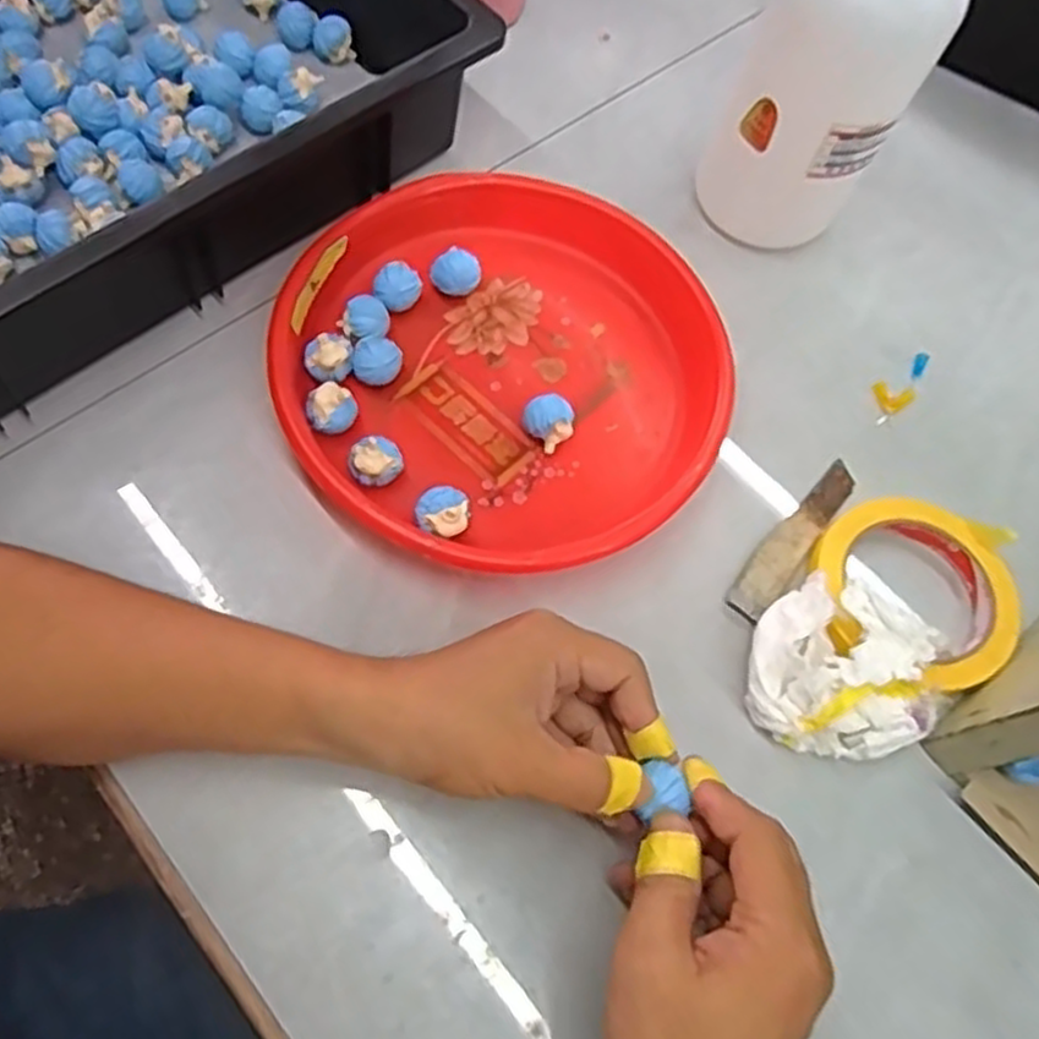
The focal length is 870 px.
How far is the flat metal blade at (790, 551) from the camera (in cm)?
48.1
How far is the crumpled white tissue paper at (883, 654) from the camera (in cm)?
43.3
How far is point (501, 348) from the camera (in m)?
0.479
